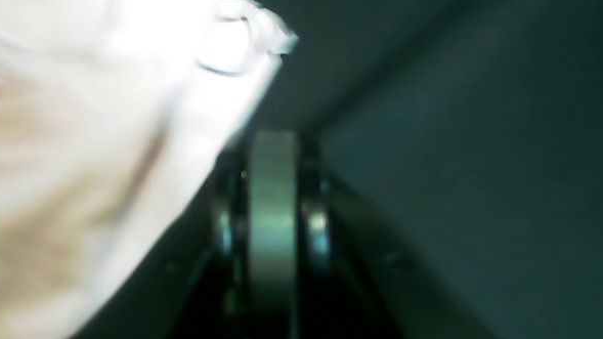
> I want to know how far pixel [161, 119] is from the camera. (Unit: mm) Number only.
265
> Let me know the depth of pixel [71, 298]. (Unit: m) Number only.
0.247
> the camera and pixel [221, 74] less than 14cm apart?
Nope
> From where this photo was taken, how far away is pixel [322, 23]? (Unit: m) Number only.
0.279
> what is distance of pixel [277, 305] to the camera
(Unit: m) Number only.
0.092
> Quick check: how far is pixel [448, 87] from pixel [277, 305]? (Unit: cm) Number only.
20.5
